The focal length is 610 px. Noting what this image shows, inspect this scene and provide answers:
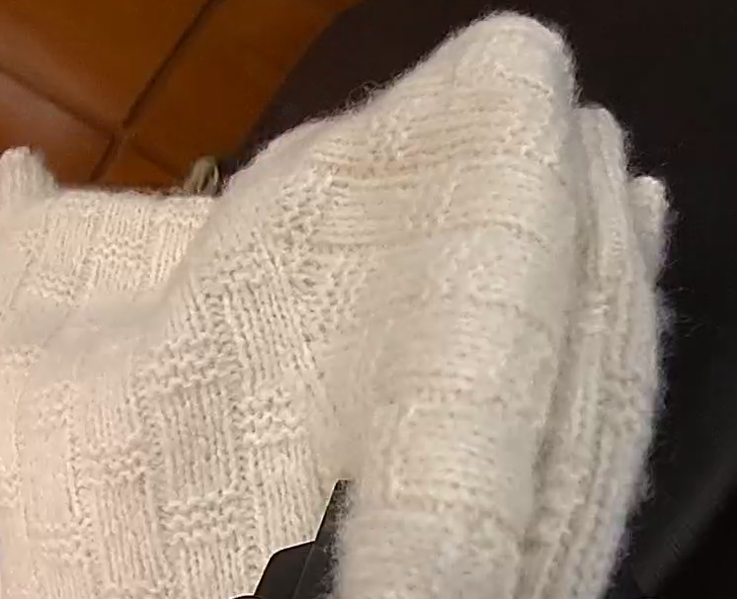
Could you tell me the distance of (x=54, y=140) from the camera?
2.917 ft

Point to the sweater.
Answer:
(260,394)

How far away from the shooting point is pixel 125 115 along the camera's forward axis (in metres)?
0.92

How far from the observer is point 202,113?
0.97m

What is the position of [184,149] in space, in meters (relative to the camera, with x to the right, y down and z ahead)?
(-0.315, -0.252, 0.977)

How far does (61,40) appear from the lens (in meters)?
0.84

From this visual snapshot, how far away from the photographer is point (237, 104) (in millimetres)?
988

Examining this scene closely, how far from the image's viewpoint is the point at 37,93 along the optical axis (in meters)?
0.85

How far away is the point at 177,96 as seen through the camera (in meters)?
0.95

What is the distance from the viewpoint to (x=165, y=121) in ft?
3.12

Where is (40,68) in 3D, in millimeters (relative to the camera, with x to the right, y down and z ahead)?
(-545, -377, 840)
